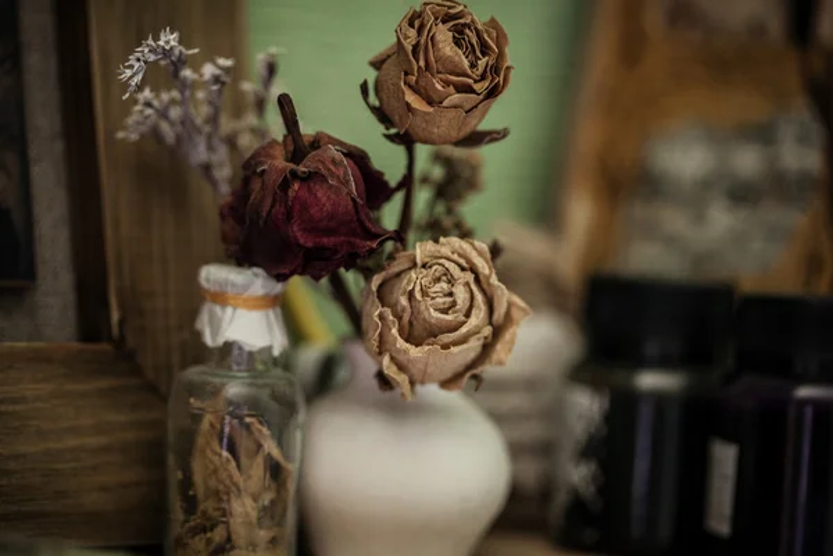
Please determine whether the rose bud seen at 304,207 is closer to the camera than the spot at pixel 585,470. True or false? true
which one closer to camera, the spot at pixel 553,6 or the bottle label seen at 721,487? In the depth comparison of the spot at pixel 553,6 and the bottle label seen at 721,487, the closer one is the bottle label seen at 721,487.
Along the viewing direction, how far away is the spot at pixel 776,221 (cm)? The range from the camera to the spot at pixel 776,221 is 45.7 centimetres.
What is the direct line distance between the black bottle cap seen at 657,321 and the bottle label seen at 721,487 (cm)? The distance separating the black bottle cap seen at 657,321 and the bottle label seen at 721,487 is roughly 5.3 centimetres.
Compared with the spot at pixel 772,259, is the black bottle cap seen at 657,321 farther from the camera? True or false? false
